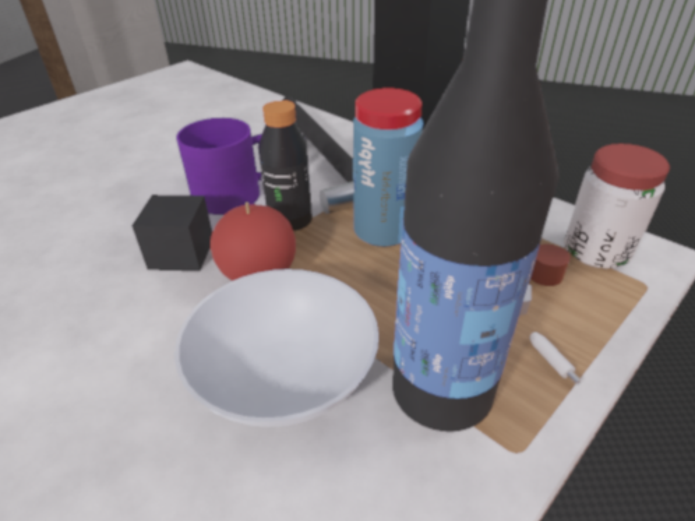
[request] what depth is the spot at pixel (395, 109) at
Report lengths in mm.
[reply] approximately 434 millimeters
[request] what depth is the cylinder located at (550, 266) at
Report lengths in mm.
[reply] approximately 455 millimeters
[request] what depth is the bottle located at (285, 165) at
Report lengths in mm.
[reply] approximately 493 millimeters
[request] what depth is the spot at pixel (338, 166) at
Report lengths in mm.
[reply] approximately 613 millimeters
